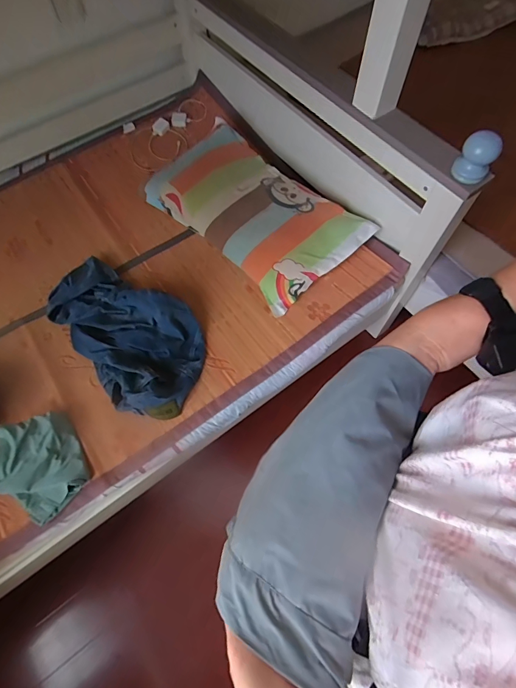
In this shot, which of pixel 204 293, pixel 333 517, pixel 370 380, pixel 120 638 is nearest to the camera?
pixel 333 517

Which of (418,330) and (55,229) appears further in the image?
(55,229)

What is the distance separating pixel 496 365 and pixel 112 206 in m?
1.330

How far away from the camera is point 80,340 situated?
1057mm

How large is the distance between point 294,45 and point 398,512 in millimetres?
1363

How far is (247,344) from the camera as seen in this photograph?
1.098m

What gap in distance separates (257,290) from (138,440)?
1.835 feet

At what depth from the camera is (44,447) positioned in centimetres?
93.1

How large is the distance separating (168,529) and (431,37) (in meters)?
2.234

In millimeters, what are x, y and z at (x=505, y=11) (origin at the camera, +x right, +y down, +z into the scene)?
(972, -1306, 1464)

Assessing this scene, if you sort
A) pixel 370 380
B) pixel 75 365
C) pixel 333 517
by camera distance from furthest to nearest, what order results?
1. pixel 75 365
2. pixel 370 380
3. pixel 333 517

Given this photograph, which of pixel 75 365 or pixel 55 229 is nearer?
pixel 75 365

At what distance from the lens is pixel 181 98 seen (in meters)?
1.559

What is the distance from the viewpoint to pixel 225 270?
122.1 cm

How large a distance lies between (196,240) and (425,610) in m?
1.191

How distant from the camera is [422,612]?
21.6 centimetres

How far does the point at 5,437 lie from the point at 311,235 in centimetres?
96.0

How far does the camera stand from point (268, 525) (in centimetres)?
32.5

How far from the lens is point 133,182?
1.353 m

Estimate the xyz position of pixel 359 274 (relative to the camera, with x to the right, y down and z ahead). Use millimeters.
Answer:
(312, -212, 1142)

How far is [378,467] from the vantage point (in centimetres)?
32.4

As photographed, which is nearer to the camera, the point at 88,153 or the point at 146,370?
the point at 146,370

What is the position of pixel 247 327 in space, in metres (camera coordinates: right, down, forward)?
(-0.030, -0.049, 1.129)
